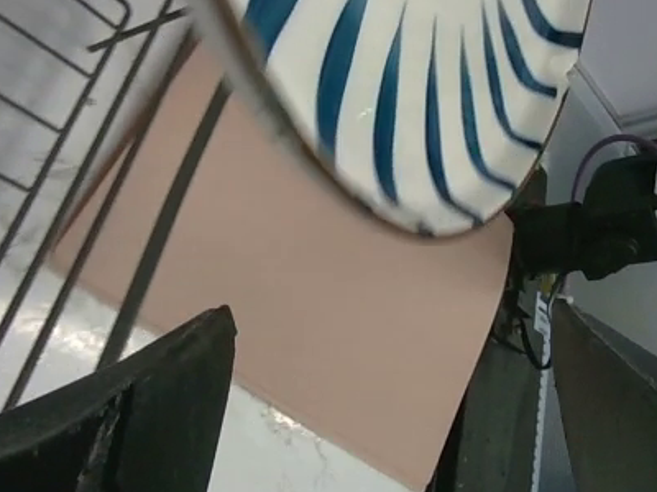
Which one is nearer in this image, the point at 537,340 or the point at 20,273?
the point at 20,273

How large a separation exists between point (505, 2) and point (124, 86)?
8.35 inches

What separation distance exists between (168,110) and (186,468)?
0.842 ft

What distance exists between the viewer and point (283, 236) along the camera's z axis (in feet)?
1.27

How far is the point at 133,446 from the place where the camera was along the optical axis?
95 millimetres

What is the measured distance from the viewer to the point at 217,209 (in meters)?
0.36

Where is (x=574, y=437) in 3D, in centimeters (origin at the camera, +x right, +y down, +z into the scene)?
(4.8, 3.8, 12.2)

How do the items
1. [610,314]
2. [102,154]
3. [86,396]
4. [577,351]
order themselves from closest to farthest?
[86,396] < [577,351] < [102,154] < [610,314]

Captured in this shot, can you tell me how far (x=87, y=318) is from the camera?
308 millimetres

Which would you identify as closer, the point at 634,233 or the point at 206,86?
the point at 206,86

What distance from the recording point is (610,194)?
19.65 inches

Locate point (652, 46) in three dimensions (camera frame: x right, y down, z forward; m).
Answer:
(0.382, -0.236, 0.717)

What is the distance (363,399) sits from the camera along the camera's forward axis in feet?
1.39

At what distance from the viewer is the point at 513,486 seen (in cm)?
53.9

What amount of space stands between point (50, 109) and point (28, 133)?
0.02 metres

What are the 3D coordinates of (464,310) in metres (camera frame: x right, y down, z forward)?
(0.108, 0.051, 0.503)

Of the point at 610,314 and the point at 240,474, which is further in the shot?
the point at 610,314

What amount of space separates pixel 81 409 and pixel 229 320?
60mm

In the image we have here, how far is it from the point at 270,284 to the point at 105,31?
0.520 ft

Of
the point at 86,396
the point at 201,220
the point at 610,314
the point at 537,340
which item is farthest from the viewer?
the point at 610,314

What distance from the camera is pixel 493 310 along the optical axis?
0.53 m

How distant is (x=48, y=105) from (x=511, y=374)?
16.76 inches

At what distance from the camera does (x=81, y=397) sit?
0.09m
